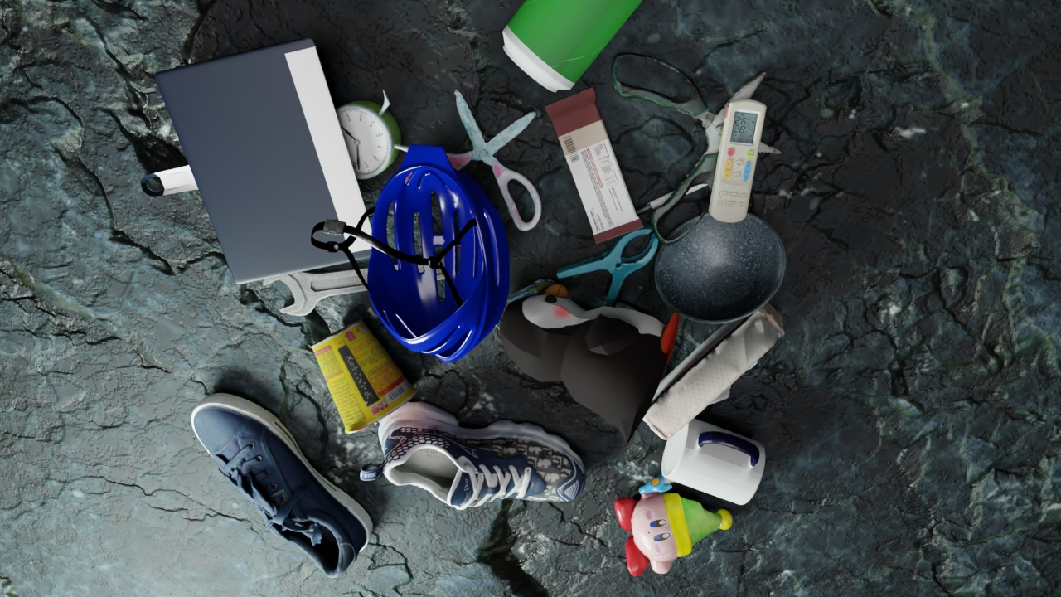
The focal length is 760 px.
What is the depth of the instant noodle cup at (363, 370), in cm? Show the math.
Edges: (336, 333), (382, 417)
True size parallel to the image plane ≈ 11.6 cm
Size in pixels = sqrt((382 - 336)^2 + (417 - 333)^2) = 96 px
Distance from the camera = focal length * true size / size in pixels = 760 * 11.6 / 96 = 91.8 cm
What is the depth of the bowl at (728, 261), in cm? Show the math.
Edges: (653, 268), (785, 268)
True size parallel to the image plane ≈ 14.3 cm
Size in pixels = 785 - 653 = 132 px
Distance from the camera = focal length * true size / size in pixels = 760 * 14.3 / 132 = 82.3 cm
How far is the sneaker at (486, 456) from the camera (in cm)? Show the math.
Edges: (379, 441), (585, 483)
True size parallel to the image plane ≈ 25.5 cm
Size in pixels = sqrt((585 - 379)^2 + (483 - 441)^2) = 210 px
Distance from the camera = focal length * true size / size in pixels = 760 * 25.5 / 210 = 92.3 cm
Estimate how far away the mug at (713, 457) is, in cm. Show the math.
Edges: (665, 444), (762, 477)
True size parallel to the image plane ≈ 12.0 cm
Size in pixels = sqrt((762 - 665)^2 + (477 - 444)^2) = 102 px
Distance from the camera = focal length * true size / size in pixels = 760 * 12.0 / 102 = 89.4 cm
